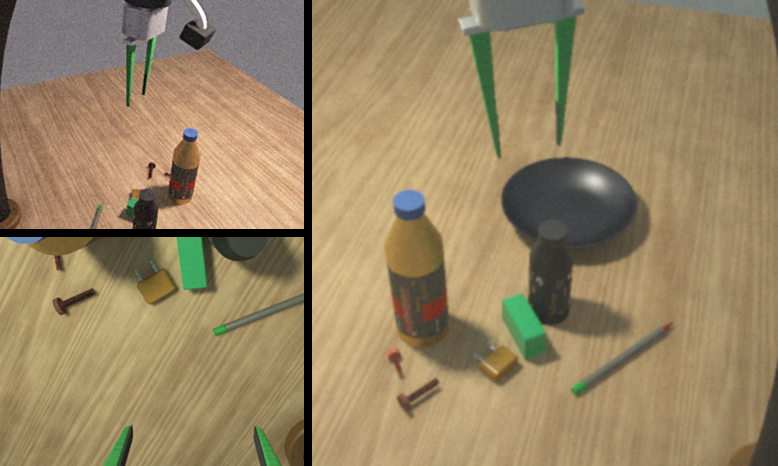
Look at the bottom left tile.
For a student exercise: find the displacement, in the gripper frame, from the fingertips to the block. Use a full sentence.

Getting the fingertips onto the block requires moving 4 mm to the left, 44 mm up and 250 mm forward.

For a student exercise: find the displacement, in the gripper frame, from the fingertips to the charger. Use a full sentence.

Getting the fingertips onto the charger requires moving 42 mm to the left, 12 mm up and 269 mm forward.

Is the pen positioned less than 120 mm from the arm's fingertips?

no

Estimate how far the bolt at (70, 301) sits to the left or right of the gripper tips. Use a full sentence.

The left-right offset of the bolt at (70, 301) with respect to the end effector is 134 mm to the left.

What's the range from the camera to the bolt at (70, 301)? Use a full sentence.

The bolt at (70, 301) has a depth from the camera of 411 mm.

